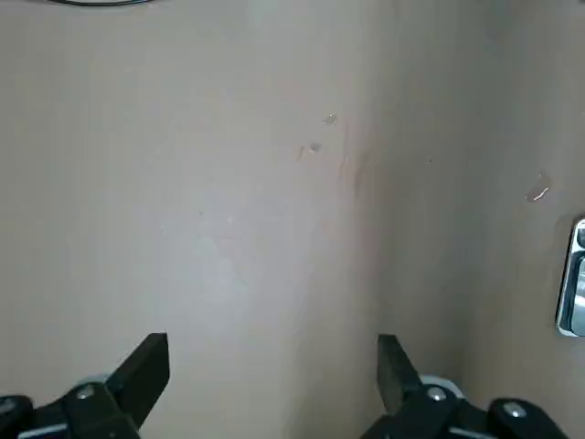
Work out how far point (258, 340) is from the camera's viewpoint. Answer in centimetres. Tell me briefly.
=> Point (258, 340) lies at roughly 63.9 centimetres from the camera.
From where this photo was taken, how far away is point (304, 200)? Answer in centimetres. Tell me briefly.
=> The depth of point (304, 200) is 60.1 centimetres.
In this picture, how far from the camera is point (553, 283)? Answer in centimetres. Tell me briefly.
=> Relative to the camera, point (553, 283) sits at a depth of 60.7 centimetres.
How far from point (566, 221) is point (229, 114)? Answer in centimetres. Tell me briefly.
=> The direct distance between point (229, 114) and point (566, 221) works out to 59.1 centimetres.
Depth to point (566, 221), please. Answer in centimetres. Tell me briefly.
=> The camera sees point (566, 221) at a depth of 59.1 centimetres.
